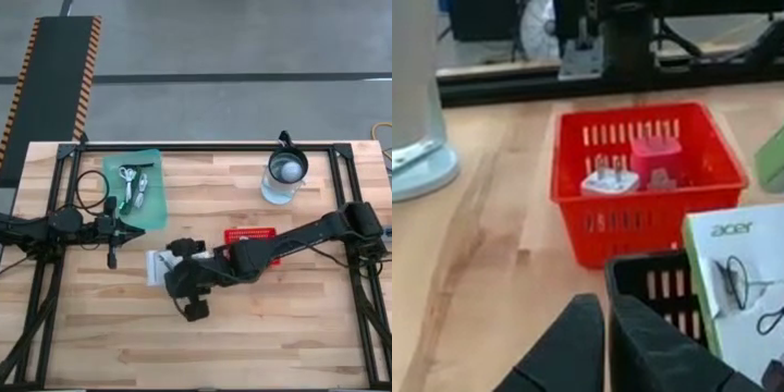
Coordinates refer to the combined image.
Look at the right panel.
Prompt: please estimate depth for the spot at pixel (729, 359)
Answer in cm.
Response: approx. 24.0 cm

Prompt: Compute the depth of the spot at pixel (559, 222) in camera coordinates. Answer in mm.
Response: approx. 434 mm

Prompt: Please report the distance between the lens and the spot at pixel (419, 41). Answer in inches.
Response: approx. 17.8 in

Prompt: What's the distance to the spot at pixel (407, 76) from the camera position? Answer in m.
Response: approx. 0.457 m

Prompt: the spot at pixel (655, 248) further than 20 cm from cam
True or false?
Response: true

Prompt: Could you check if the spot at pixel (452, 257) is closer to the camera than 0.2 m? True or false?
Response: false

